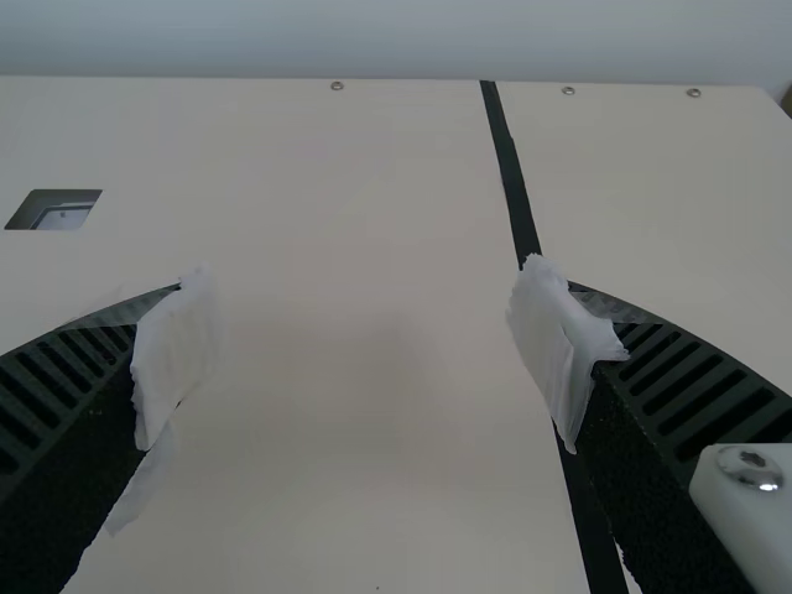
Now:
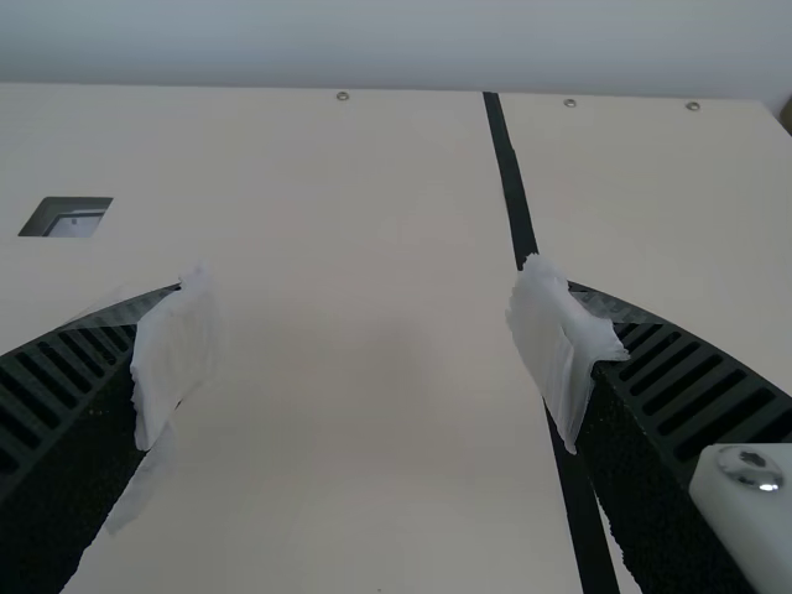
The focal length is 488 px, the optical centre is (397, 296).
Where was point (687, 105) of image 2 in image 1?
[688, 92]
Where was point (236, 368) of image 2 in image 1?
[231, 365]
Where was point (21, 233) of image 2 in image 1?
[8, 226]
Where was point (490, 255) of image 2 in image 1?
[490, 247]
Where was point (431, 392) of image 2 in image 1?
[431, 388]
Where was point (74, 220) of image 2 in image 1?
[63, 213]
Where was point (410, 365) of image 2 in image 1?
[409, 360]
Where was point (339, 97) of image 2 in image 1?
[334, 86]
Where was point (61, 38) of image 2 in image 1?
[47, 28]
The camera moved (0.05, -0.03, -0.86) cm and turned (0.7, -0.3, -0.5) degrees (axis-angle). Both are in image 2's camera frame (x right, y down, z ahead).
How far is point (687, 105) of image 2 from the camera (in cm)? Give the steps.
Same point in image 1: (688, 92)
Lens distortion: small
Without the rotation = (688, 92) rotated by (-0.7, 0.3, 0.5) degrees = (692, 101)
Disparity in x = 692 - 687 = 5 px, too small to triangulate
Estimated depth ≈ 55.2 cm
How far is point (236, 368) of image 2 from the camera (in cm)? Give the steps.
Same point in image 1: (231, 365)
Lens distortion: small
Without the rotation = (231, 365) rotated by (-0.7, 0.3, 0.5) degrees = (233, 370)
Disparity in x = 233 - 236 = -3 px, too small to triangulate
Estimated depth ≈ 33.0 cm
